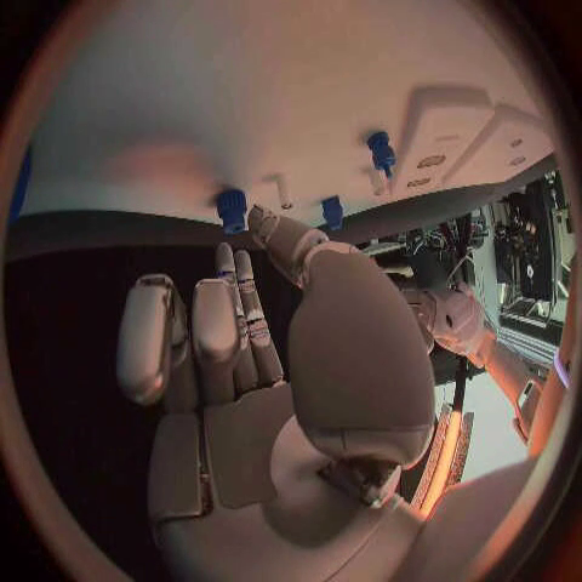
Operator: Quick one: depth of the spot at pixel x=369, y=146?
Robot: 7.5 centimetres.
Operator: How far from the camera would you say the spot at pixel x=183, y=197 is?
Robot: 8.7 centimetres.
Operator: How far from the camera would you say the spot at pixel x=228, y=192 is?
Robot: 9.8 centimetres.
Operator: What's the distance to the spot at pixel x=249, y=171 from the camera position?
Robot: 8.5 centimetres.
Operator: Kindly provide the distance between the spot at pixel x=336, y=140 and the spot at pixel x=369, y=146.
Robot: 2.2 centimetres.
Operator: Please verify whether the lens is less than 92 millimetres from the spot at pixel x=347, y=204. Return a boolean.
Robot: False
